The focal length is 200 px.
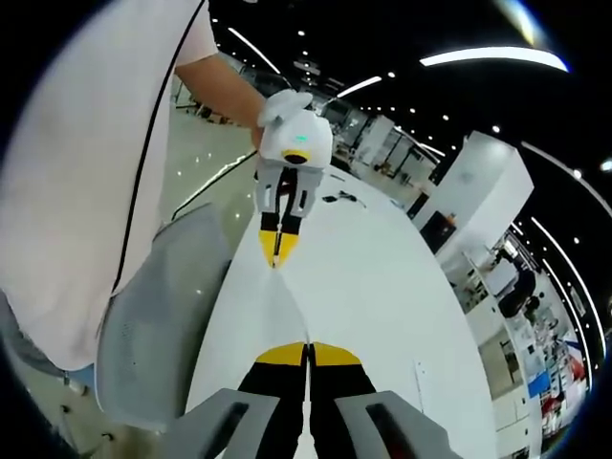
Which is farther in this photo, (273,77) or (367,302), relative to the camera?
(273,77)

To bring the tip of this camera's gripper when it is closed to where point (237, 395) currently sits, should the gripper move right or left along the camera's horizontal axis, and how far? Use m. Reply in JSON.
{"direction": "left", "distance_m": 0.035}

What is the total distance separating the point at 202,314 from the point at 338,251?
0.507m

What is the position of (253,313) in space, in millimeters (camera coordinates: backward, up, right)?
(-413, -146, -116)

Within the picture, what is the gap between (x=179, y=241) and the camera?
321mm

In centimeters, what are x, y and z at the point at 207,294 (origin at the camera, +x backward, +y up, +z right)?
(-39.5, -10.5, -21.8)

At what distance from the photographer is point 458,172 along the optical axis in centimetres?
239.9

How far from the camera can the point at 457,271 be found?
7.951ft

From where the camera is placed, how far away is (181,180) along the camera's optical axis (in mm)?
2180

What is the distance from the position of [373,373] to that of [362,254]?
0.476 metres

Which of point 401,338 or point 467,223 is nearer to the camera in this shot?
point 401,338

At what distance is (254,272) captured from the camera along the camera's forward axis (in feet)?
1.639

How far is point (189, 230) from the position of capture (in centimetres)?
34.8

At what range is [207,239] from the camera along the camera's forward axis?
0.408m

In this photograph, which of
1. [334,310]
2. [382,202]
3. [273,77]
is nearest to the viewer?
[334,310]

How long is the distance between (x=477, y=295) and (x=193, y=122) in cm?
775.2

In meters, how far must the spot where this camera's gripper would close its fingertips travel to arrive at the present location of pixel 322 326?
0.364

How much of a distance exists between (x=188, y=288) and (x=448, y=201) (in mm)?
3307

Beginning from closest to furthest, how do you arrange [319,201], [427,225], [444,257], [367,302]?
[367,302] < [319,201] < [444,257] < [427,225]

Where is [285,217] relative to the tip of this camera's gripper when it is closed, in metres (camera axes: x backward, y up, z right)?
(-0.115, 0.090, -0.037)

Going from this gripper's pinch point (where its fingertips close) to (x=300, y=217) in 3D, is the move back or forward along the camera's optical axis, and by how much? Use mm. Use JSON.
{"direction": "forward", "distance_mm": 117}

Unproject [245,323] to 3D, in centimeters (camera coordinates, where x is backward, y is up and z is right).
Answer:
(-38.5, -16.1, -12.8)

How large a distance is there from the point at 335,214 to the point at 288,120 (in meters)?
0.804

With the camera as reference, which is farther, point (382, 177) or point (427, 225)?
point (382, 177)

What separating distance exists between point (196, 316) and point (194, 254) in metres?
0.127

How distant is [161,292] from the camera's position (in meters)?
0.258

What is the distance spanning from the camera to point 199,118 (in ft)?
14.181
